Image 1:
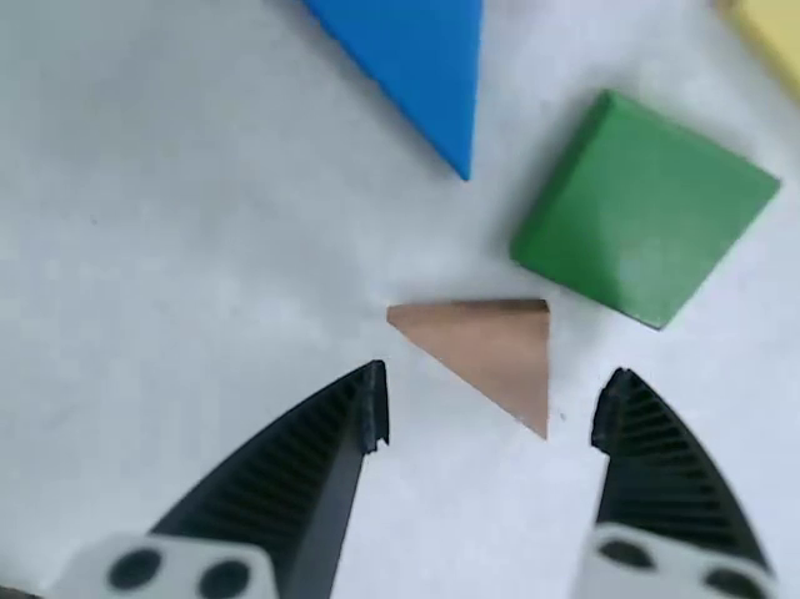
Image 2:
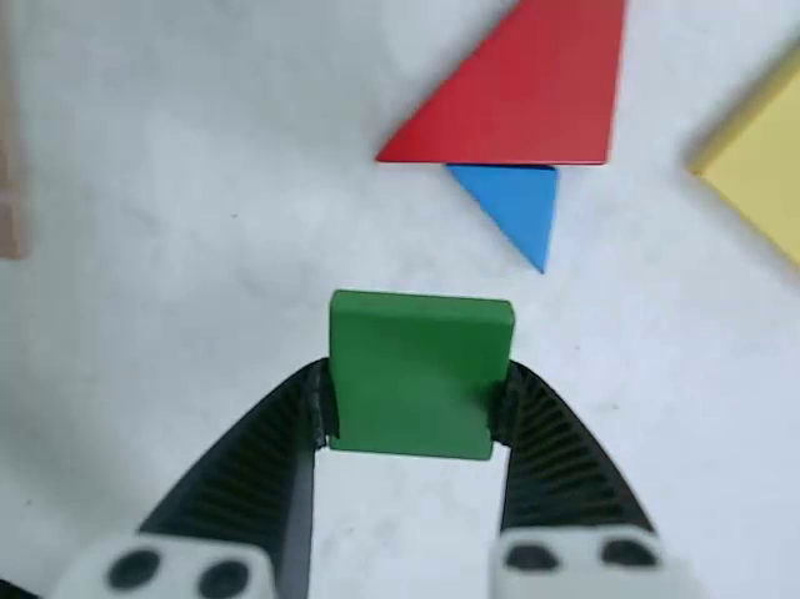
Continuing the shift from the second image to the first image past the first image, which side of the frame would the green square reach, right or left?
right
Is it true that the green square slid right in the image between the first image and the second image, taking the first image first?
no
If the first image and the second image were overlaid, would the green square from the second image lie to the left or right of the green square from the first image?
left
